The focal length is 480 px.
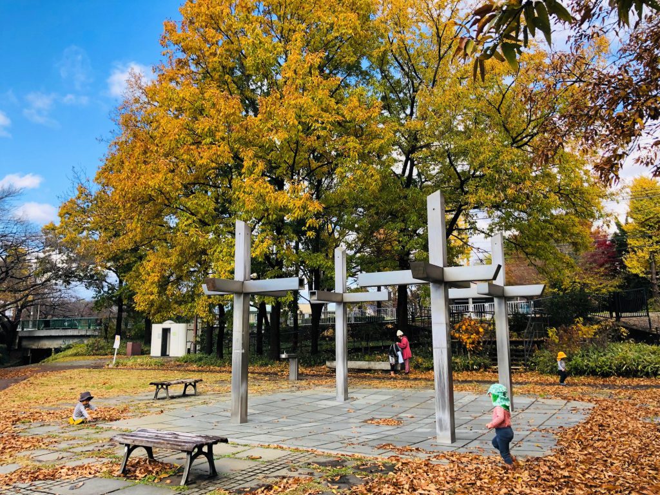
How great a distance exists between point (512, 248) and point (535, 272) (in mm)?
14032

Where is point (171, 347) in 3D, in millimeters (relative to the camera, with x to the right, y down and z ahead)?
(-9840, 6233, 29797)

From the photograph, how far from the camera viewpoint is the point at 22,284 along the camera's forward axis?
2838 centimetres

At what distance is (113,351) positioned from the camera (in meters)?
33.8

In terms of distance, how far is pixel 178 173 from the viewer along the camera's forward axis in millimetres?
16750

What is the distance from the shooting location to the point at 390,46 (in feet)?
63.4

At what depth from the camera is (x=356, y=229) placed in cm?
2006

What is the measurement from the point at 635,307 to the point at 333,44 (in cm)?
1992

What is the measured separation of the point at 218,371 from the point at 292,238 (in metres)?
7.44

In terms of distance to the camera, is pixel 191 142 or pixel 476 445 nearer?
pixel 476 445

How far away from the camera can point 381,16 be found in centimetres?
1939

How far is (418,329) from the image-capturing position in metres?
23.6

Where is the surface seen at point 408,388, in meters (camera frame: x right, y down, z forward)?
(2.34, 4.21, 14.34)

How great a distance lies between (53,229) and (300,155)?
65.9 ft

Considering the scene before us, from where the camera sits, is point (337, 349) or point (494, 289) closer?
point (494, 289)

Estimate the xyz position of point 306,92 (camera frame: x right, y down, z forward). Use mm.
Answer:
(-792, -5217, 16125)

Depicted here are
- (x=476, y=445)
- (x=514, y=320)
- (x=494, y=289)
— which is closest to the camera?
(x=476, y=445)

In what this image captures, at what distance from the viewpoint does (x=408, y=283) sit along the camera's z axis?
10.1m

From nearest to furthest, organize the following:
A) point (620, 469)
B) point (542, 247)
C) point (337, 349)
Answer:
point (620, 469) → point (337, 349) → point (542, 247)

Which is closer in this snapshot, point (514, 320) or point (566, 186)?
point (566, 186)

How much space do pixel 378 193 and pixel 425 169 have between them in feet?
9.10

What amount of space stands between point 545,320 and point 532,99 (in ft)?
55.1

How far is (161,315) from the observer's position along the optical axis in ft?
66.2
